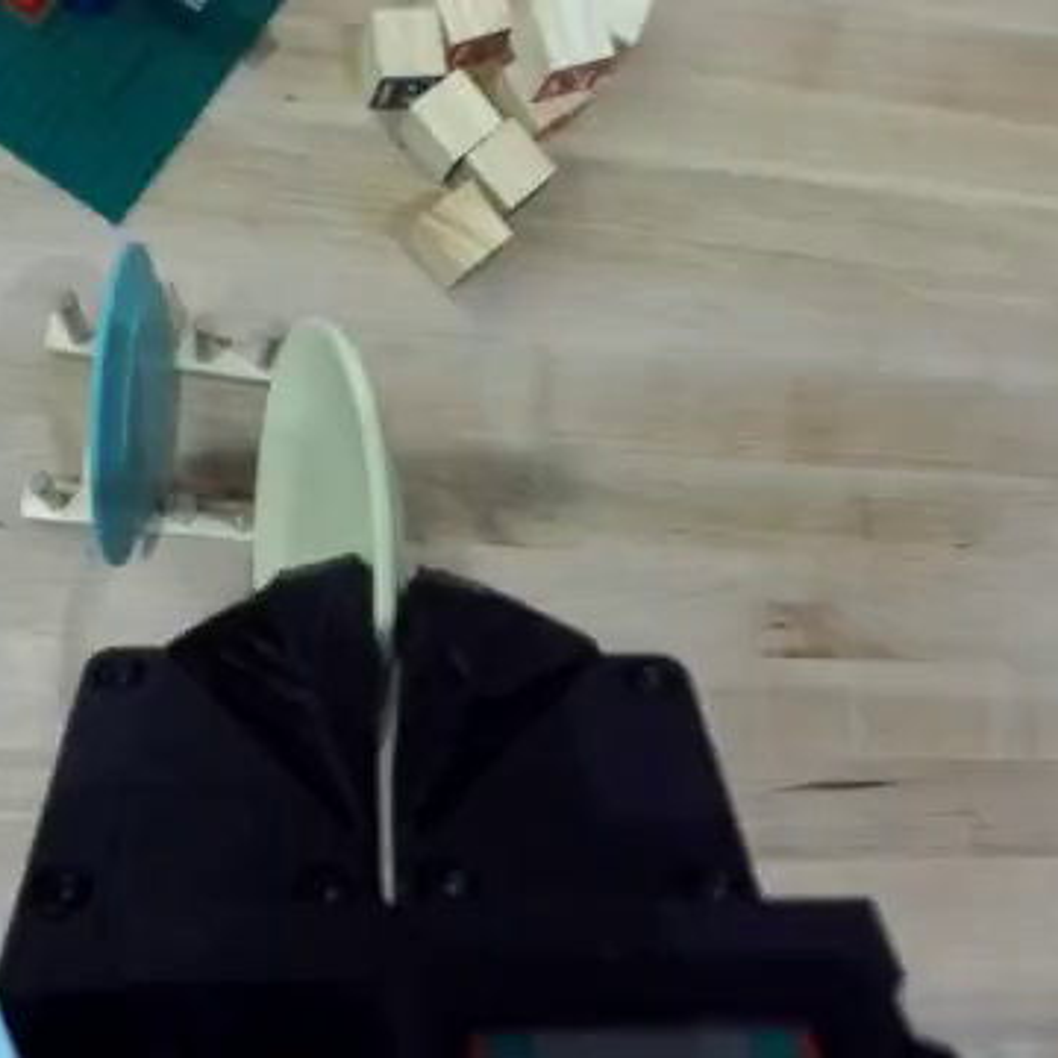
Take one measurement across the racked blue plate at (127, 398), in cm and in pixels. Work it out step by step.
Real size ≈ 10.8 cm
Edges: (120, 563), (144, 247)
Size in pixels = √((144 - 120)² + (563 - 247)²) = 317 px
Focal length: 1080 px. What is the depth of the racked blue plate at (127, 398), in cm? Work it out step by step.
Depth = focal length × real size / size in pixels = 1080 × 10.8 / 317 = 36.8 cm
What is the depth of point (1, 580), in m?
0.437
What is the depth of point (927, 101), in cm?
53.0
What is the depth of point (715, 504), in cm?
49.6
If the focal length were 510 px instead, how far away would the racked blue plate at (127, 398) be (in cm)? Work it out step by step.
Depth = focal length × real size / size in pixels = 510 × 10.8 / 317 = 17.4 cm
